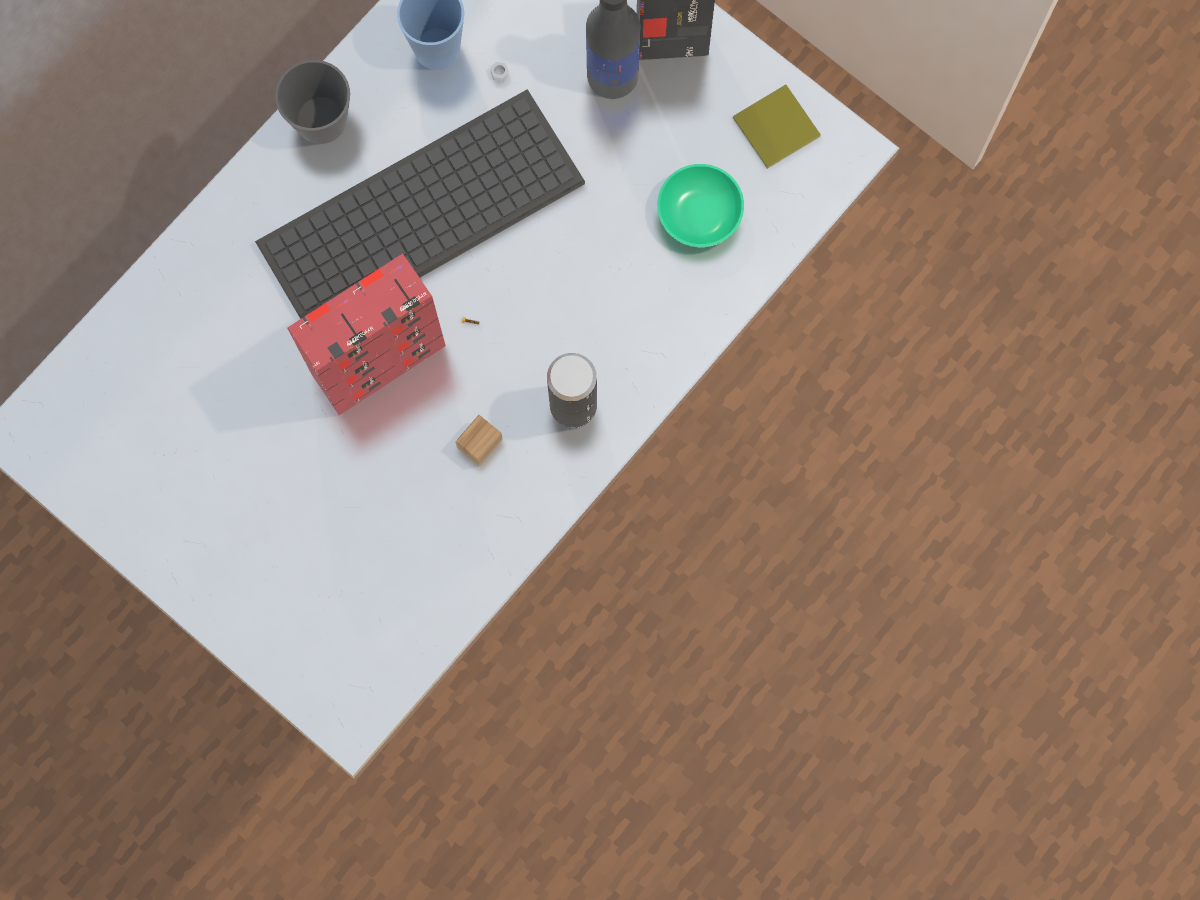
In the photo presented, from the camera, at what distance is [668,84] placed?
255.8 cm

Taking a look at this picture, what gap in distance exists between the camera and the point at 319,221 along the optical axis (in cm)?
250.5

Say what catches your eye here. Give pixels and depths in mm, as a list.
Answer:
- keyboard [425, 205]: 2510 mm
- tile [776, 126]: 2539 mm

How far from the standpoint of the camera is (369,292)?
2.30m

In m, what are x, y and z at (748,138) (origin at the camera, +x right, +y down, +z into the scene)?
(0.170, -0.357, 2.536)

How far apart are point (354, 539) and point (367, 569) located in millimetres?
37

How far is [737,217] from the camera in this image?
2.50 metres

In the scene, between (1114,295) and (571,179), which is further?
(1114,295)

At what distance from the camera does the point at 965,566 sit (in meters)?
3.16

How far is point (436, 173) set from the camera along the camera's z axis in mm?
2520

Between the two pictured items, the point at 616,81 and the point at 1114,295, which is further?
the point at 1114,295

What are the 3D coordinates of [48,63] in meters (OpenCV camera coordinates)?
(-0.607, -0.425, 2.432)

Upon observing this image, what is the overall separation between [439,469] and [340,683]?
0.853 feet

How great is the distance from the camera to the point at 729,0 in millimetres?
3350

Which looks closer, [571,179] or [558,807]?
[571,179]

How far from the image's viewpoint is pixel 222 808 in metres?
3.09

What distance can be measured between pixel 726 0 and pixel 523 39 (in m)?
0.85

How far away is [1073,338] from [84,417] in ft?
4.87
